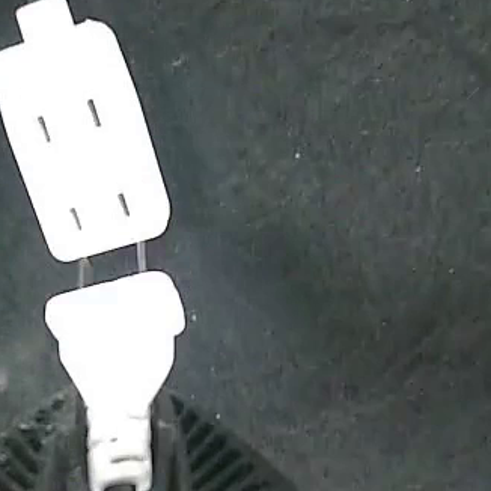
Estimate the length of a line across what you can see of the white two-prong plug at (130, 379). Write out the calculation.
True size: about 3.2 cm
Edge pixels: (105, 283), (150, 450)
Size in pixels = sqrt((150 - 105)^2 + (450 - 283)^2) = 173 px
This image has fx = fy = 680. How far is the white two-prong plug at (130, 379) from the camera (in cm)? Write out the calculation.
Distance = focal length * true size / size in pixels = 680 * 3.2 / 173 = 12.6 cm
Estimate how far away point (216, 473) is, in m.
0.106
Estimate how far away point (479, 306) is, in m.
0.186
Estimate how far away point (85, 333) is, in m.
0.123
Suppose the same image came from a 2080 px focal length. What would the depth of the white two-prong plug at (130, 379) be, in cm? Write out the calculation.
Distance = focal length * true size / size in pixels = 2080 * 3.2 / 173 = 38.5 cm
